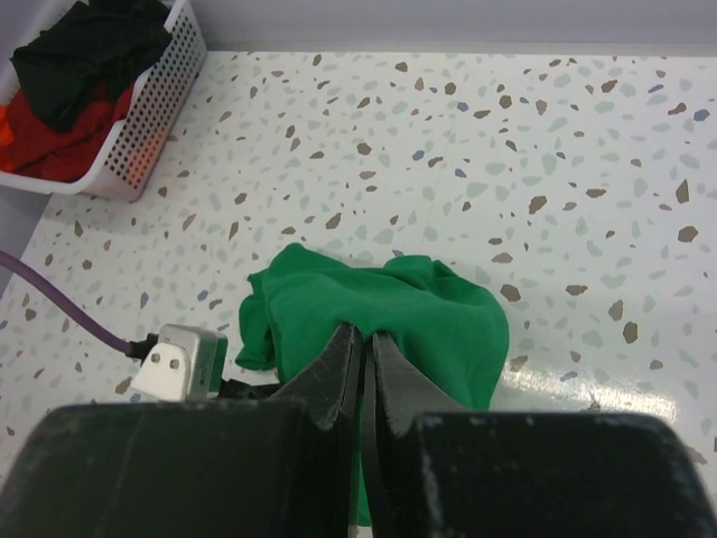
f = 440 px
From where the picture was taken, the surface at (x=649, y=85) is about 0.474 m away.
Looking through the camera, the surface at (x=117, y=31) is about 0.594 m away.
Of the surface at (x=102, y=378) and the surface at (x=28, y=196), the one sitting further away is the surface at (x=28, y=196).
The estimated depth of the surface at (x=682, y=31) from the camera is 0.477 m.
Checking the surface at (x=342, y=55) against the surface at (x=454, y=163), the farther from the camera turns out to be the surface at (x=342, y=55).
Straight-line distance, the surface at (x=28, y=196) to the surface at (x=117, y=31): 0.291 m.
